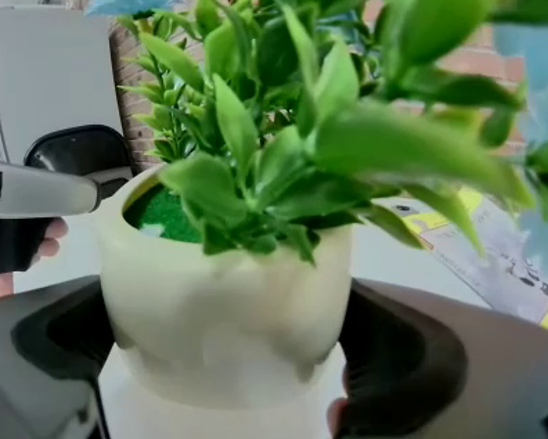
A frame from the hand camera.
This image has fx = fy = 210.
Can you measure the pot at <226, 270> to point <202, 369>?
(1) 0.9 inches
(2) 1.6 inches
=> 2
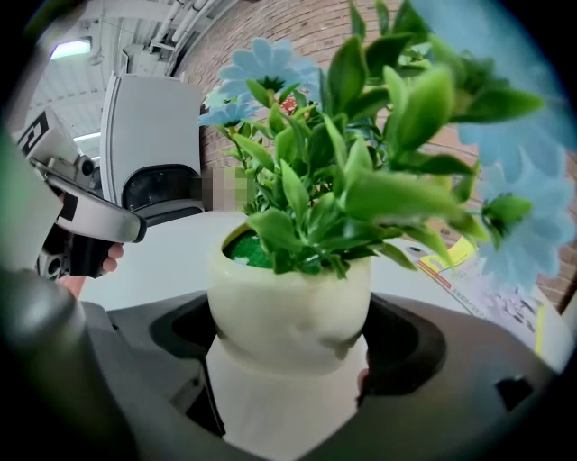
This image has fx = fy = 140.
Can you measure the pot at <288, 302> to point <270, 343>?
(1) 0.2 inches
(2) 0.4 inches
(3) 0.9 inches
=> 3
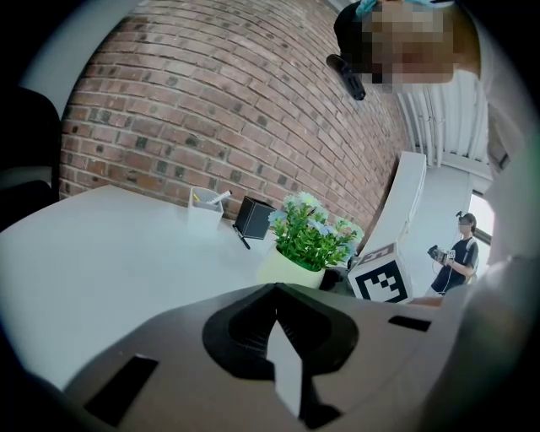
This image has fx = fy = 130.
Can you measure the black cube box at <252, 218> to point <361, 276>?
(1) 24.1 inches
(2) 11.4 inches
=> 2
